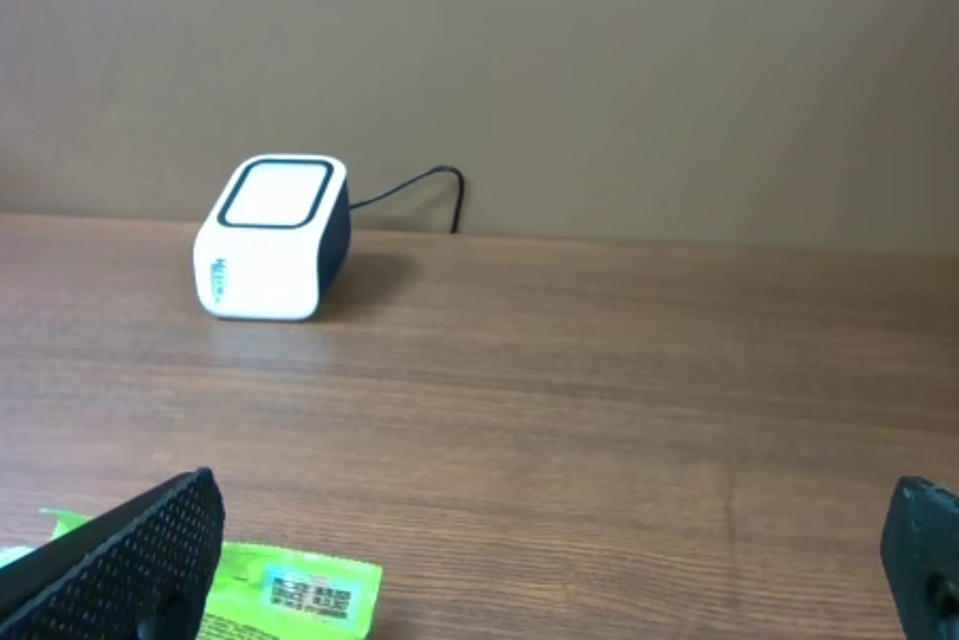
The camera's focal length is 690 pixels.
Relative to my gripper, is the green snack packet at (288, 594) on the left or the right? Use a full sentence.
Aligning the TCP with the green snack packet at (288, 594) requires a shift to the left.
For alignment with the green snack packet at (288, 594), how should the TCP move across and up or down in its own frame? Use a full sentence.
The in-plane displacement from the gripper axis to the green snack packet at (288, 594) amounts to 10.4 cm to the left and 16.0 cm down.
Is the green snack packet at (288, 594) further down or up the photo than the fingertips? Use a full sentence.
The green snack packet at (288, 594) is further down in the photo.
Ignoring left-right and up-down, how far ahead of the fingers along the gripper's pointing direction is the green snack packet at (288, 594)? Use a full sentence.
The forward offset of the green snack packet at (288, 594) from the gripper's fingertips along the tool axis is 11.5 cm.
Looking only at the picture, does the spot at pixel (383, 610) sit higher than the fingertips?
No.
